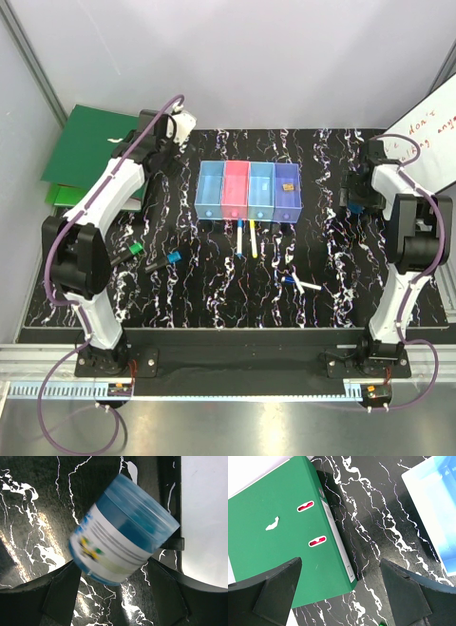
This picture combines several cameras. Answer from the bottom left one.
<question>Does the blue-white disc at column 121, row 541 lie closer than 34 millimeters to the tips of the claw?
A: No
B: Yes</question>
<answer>A: No</answer>
